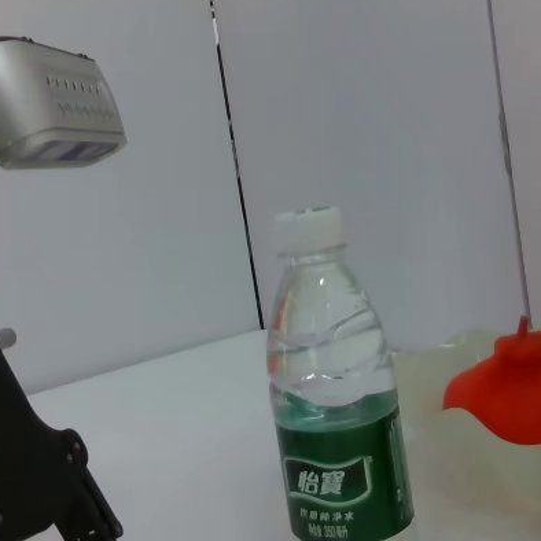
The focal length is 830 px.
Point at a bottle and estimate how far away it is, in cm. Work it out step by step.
Pixel: (328, 359)
Endpoints: (271, 387), (390, 370)
Apparent size = √((390 - 271)² + (387 - 370)²) = 120 px
True size ≈ 5.7 cm
Distance = focal length × true size / apparent size = 830 × 5.7 / 120 = 39.4 cm
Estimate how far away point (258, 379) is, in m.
0.782
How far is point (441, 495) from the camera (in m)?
0.481
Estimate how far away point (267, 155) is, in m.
0.936
